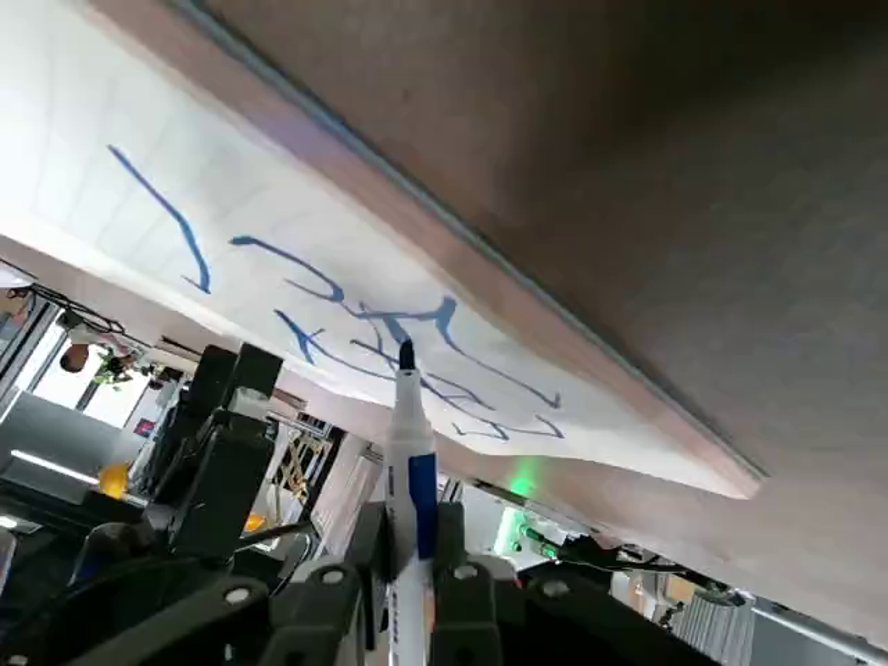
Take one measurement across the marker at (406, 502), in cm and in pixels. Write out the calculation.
Actual size ~ 1.3 cm
Edge pixels: (386, 502), (436, 502)
Size in the image = 436 - 386 = 50 px
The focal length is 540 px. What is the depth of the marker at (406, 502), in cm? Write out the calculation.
Depth = focal length * actual size / size in the image = 540 * 1.3 / 50 = 14.0 cm
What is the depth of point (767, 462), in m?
0.140
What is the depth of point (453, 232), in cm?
8.5
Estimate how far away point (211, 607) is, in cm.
9.8
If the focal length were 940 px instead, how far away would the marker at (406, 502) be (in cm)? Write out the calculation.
Depth = focal length * actual size / size in the image = 940 * 1.3 / 50 = 24.4 cm
